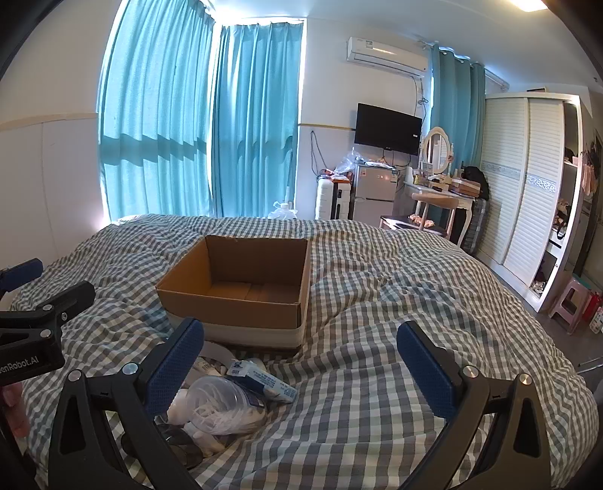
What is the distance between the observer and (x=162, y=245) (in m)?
0.556

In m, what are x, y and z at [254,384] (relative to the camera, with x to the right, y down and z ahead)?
(-0.052, 0.144, 0.226)

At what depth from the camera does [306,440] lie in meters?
0.159

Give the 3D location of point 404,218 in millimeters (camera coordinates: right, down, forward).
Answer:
(865, -297, 1799)

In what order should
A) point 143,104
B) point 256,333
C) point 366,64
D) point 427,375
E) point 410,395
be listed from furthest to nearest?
1. point 366,64
2. point 143,104
3. point 256,333
4. point 410,395
5. point 427,375

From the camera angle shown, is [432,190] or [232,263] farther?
[432,190]

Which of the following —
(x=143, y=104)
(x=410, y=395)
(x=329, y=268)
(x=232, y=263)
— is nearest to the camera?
(x=410, y=395)

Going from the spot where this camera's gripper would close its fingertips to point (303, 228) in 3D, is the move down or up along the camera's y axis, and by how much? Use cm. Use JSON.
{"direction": "up", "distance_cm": 11.7}

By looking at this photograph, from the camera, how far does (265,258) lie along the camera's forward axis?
1.520 ft

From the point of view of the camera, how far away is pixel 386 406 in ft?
0.547

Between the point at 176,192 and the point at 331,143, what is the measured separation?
1534 millimetres

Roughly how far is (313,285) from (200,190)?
6.420 feet

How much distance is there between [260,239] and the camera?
44.9cm

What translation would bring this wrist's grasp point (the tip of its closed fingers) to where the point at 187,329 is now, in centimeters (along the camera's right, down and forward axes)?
(-5.0, -0.4, -4.2)

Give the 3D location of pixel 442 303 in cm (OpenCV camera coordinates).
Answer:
(24.3, 8.6, 34.2)

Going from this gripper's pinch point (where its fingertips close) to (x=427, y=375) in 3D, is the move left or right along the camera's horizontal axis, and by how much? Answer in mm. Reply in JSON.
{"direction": "right", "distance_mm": 47}

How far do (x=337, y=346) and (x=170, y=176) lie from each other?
168.1 cm

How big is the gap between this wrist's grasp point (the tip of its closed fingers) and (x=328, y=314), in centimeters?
28.3

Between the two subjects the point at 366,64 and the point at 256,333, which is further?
the point at 366,64

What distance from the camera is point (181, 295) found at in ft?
0.956

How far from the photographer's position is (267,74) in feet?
6.143

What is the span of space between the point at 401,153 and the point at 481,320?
7.565 feet

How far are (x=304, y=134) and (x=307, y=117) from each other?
0.623 ft

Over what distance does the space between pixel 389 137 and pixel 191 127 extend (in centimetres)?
189.2

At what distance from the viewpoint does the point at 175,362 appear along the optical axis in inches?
2.85

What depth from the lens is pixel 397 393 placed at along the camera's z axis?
0.181m
